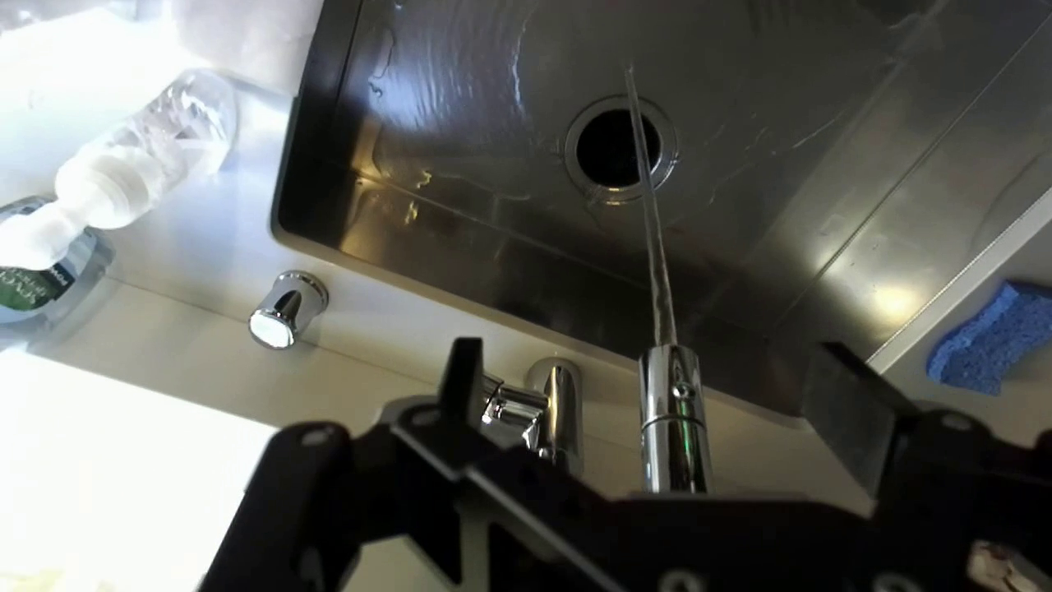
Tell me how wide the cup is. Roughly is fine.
I can't see the cup here.
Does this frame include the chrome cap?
Yes.
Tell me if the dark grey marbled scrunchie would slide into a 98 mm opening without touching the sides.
This photo doesn't show any dark grey marbled scrunchie.
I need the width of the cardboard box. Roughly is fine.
I can't answer that: there isn't a cardboard box in the photo.
